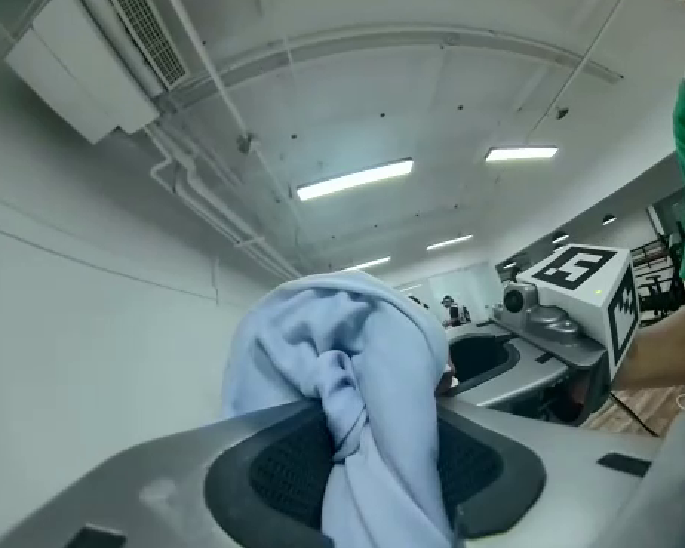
Operator: How far away does the spot at pixel (x=273, y=139) sit from the point where this was shot in m?
Robot: I'd say 2.34 m.
Operator: Estimate the distance between the camera and the spot at pixel (x=454, y=123). (Unit: m)
Robot: I'd estimate 2.53 m.
Operator: What distance is the spot at pixel (x=315, y=150) from the camera at in m?
Robot: 2.65 m or so.
Operator: Compare the spot at pixel (x=461, y=208) with the spot at pixel (x=291, y=231): which one is closer to the camera?
Robot: The spot at pixel (x=291, y=231) is closer.
